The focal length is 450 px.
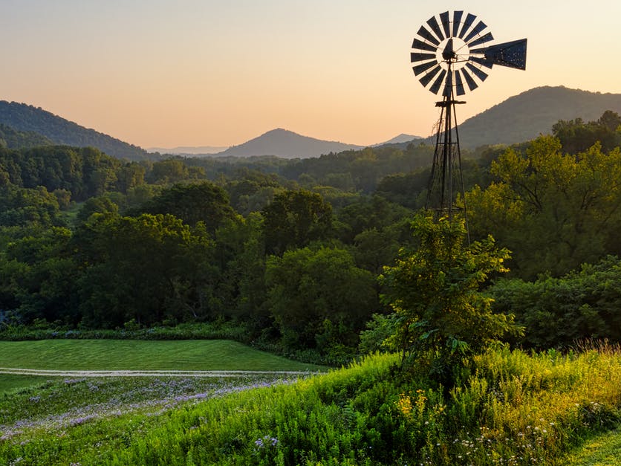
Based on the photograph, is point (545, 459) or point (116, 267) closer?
point (545, 459)

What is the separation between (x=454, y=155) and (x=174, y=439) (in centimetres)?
1186

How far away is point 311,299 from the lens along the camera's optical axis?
33944 mm

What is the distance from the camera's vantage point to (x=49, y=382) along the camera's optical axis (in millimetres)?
25962

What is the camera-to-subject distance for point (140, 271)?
52.1 meters

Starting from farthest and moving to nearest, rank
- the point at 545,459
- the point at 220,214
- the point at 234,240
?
the point at 220,214 → the point at 234,240 → the point at 545,459

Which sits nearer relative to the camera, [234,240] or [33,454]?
[33,454]

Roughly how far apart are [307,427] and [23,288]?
61.9 meters

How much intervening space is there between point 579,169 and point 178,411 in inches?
1199

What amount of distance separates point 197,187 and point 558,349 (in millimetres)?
53100

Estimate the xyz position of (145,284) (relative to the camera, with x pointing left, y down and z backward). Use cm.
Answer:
(1916, 597, -5168)

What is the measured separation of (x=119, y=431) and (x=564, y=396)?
11.5 meters

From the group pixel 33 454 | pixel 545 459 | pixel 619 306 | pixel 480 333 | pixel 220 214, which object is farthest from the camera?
pixel 220 214

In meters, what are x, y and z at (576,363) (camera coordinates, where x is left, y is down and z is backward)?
(-6.28, 3.10, -10.71)

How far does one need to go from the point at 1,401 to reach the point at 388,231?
102 ft

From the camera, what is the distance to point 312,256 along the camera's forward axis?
121 ft

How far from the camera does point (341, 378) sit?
11477 mm

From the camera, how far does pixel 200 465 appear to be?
8507 millimetres

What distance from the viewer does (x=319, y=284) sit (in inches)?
1338

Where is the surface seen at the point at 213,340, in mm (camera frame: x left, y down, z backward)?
(7949, 8812, -36448)

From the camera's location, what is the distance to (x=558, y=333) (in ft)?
64.5

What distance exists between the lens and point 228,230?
5298cm

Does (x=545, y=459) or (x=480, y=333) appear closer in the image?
(x=545, y=459)
